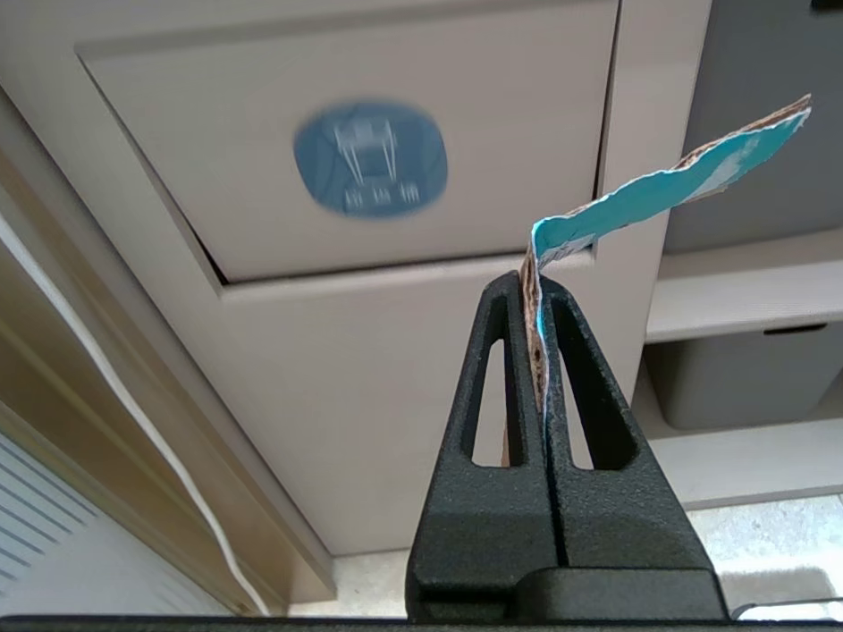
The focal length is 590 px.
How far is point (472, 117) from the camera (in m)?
0.37
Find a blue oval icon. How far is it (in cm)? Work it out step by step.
Position in the image: (369, 152)
Endpoints: (295, 159), (446, 159)
Size in the image = 446 - 295 = 151 px
Actual size ≈ 9.9 cm
Distance from the camera = focal length · actual size / size in the image = 590 · 9.9 / 151 = 38.7 cm
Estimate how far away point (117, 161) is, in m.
0.36
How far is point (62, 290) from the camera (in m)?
0.37
